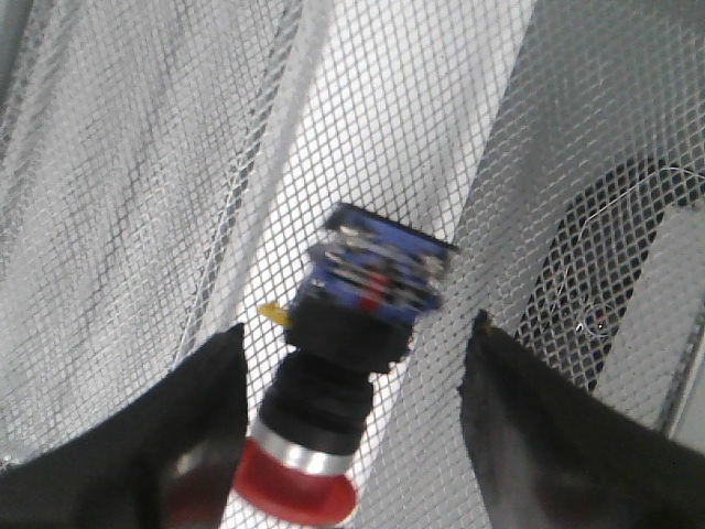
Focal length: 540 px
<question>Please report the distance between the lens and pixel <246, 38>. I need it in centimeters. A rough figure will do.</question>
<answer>26 centimeters from the camera.</answer>
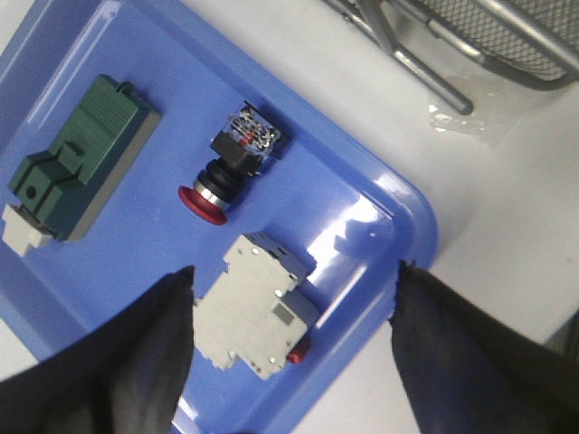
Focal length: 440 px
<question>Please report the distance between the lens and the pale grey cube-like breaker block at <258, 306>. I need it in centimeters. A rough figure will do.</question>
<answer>27 centimeters from the camera.</answer>
